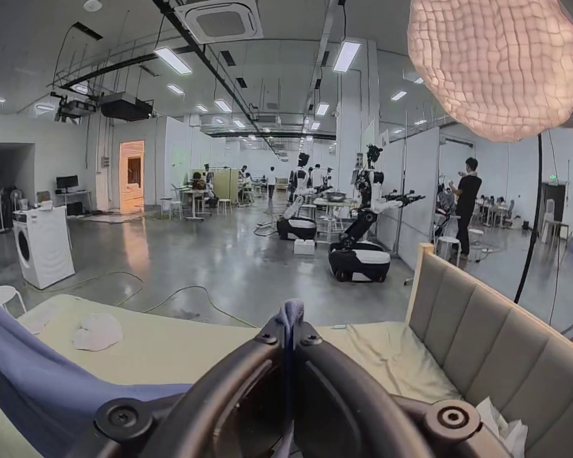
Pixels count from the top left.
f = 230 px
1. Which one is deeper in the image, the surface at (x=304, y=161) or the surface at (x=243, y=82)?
The surface at (x=243, y=82).
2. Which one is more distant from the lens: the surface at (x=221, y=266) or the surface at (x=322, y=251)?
The surface at (x=322, y=251).
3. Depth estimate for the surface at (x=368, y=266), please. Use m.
2.40 meters.
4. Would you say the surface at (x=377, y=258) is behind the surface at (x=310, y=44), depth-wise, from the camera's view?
No.
